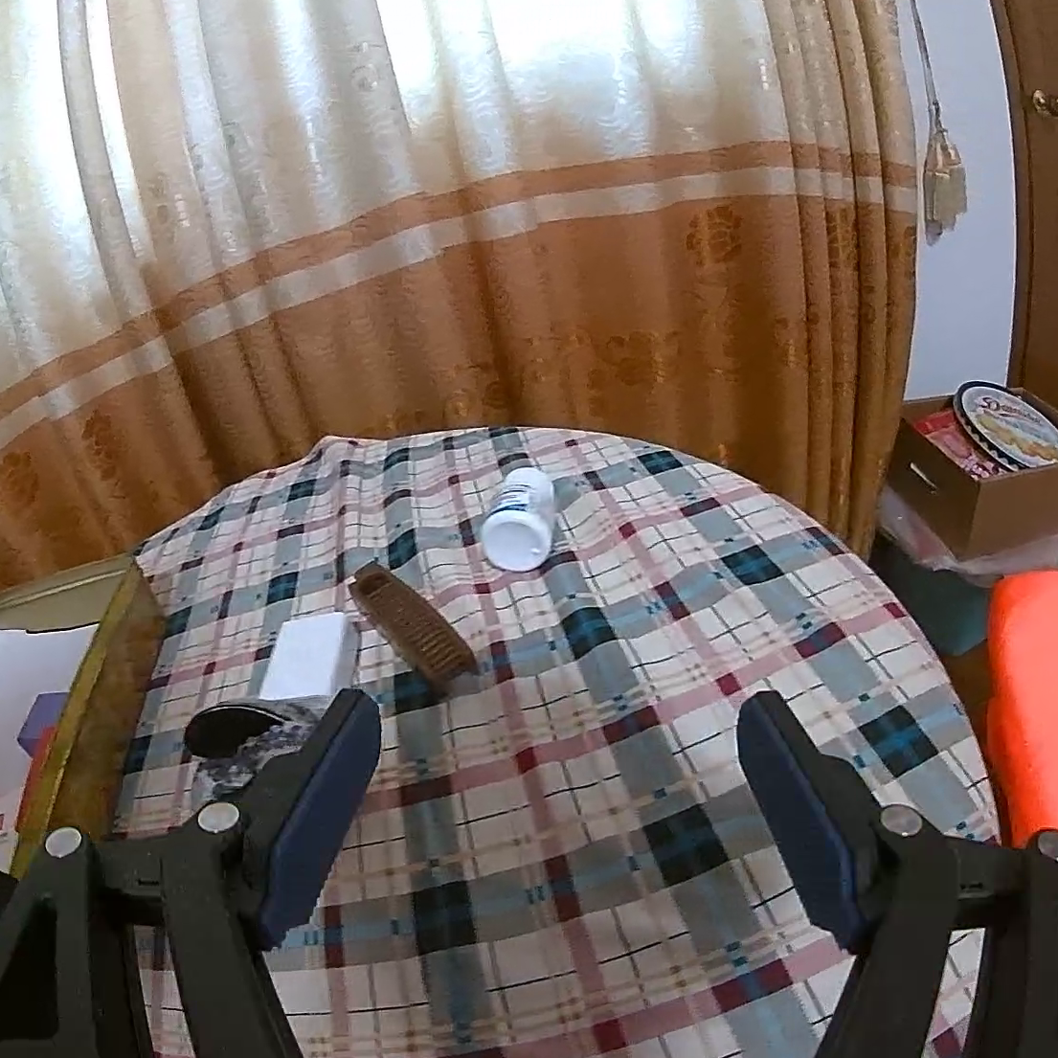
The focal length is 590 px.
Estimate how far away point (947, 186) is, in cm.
66.9
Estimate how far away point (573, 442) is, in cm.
38.5
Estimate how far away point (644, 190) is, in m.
0.564
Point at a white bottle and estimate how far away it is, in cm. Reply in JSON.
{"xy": [520, 524], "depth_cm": 28.4}
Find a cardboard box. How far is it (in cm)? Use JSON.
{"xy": [978, 515], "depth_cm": 67.3}
